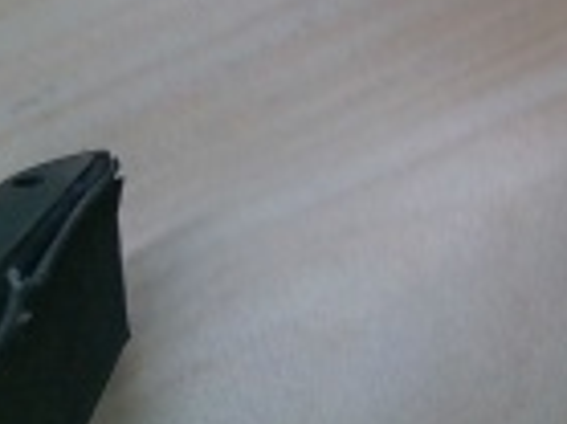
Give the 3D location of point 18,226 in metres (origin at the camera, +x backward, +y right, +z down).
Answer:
(-0.079, -0.023, 0.001)

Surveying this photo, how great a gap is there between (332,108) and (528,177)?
0.097ft

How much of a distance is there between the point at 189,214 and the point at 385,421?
0.122ft

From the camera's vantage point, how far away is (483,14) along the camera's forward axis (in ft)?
0.438

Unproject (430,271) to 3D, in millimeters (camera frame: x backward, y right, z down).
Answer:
(-118, 20, 8)

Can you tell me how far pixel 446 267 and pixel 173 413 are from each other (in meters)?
0.040

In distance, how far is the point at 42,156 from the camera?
12.3 centimetres

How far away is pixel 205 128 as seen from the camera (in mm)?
125

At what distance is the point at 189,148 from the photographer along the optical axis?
0.406ft

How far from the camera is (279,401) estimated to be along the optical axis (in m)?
0.111

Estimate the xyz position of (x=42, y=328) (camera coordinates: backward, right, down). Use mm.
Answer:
(-77, -20, 10)

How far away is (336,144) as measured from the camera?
0.124 m

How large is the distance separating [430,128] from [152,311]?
0.151ft

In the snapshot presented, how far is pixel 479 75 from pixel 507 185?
0.018 m

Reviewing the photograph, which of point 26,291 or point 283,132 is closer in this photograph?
point 26,291

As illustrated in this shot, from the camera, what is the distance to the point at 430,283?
117 millimetres

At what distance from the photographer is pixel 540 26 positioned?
0.437 ft

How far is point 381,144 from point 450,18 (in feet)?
0.082

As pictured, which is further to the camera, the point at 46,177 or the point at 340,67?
the point at 340,67

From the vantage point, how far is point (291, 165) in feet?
0.404

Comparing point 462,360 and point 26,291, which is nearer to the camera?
point 26,291
